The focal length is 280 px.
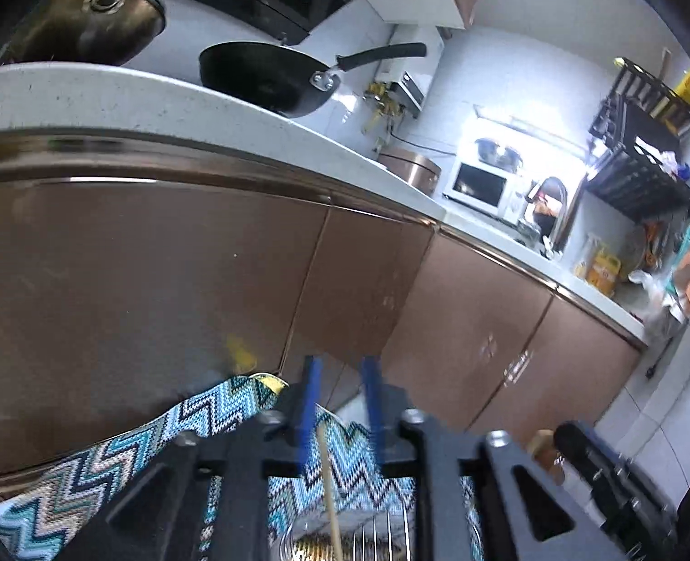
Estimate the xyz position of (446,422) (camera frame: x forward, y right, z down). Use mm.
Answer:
(925, 394, 540)

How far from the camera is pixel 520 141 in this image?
3.846 ft

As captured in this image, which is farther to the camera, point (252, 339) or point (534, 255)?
point (534, 255)

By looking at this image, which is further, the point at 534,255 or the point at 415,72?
the point at 415,72

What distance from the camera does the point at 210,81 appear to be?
0.403 metres

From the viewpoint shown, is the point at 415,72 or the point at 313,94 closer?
the point at 313,94

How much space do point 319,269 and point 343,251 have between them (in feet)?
0.196

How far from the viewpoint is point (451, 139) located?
1.323 meters

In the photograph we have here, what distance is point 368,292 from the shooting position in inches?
25.31

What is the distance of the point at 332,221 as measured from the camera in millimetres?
401

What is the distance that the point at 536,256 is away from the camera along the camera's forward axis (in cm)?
71.9

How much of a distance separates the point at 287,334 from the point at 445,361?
68.5cm

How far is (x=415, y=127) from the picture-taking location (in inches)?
54.69

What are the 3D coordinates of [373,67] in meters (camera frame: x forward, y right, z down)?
(1.042, 0.137, -1.015)

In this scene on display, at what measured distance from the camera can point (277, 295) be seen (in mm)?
376

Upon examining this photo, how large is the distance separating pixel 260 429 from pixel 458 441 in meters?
0.060

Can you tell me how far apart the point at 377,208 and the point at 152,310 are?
15.68 inches

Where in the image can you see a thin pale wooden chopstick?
(329, 493)
